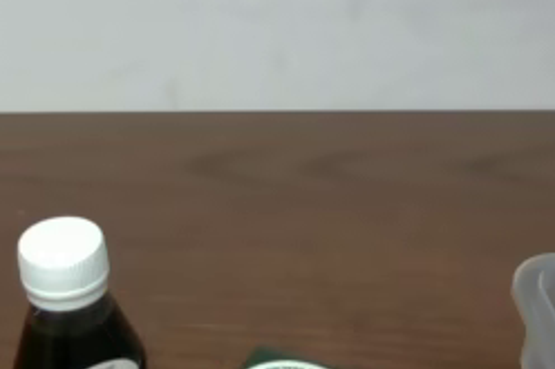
Does the white cap at x=63, y=258 appear somewhere other than left of the photo's centre?
(1) no (2) yes
1
If the white cap at x=63, y=258 slid sideways at a constant speed, which way, right or left, would get it out of the photo later?
(1) left (2) right
2
